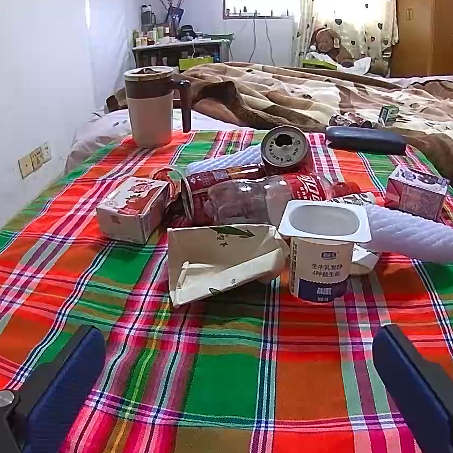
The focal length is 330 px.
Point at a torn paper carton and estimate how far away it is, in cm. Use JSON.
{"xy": [221, 262], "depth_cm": 25.5}
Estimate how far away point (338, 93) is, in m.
1.214
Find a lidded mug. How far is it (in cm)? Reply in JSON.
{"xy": [152, 106], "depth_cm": 50.6}
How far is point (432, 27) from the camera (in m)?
1.595
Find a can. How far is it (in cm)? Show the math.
Pixel: (286, 149)
Edge pixels: (260, 155), (308, 141)
Span in the image = √((308 − 260)² + (155 − 141)²) = 50 px
Real span ≈ 4.9 cm
Depth = focal length × real span / span in the image = 330 × 4.9 / 50 = 32.3 cm
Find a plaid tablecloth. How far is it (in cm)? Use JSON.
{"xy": [246, 372], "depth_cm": 18.9}
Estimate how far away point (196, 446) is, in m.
0.142
